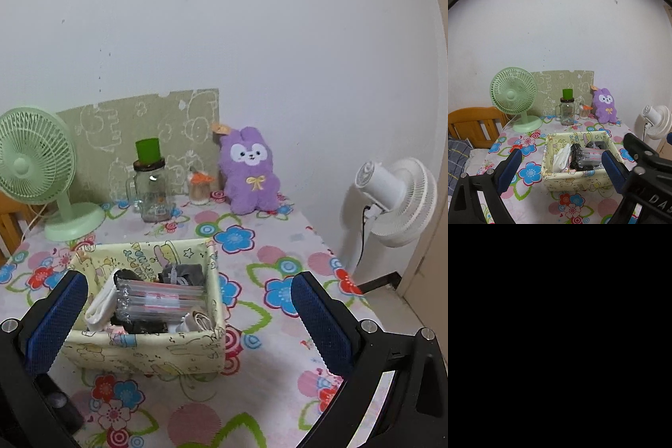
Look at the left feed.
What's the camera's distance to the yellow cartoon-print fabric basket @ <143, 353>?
Approximately 0.211 m.
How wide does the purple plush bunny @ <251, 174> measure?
Approximately 0.129 m.
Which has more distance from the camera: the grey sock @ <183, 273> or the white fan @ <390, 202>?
The white fan.
